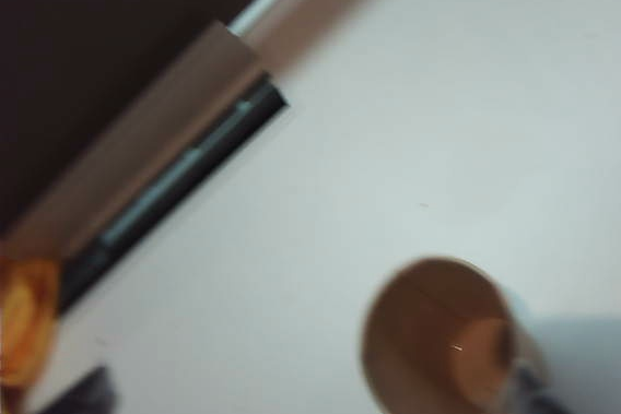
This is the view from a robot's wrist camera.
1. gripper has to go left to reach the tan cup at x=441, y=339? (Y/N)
N.
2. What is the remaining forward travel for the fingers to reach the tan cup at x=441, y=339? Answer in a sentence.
It's 5.6 inches.
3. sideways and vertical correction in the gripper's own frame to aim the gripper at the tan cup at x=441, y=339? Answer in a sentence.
Go 2.2 inches to the right and 5.3 inches down.
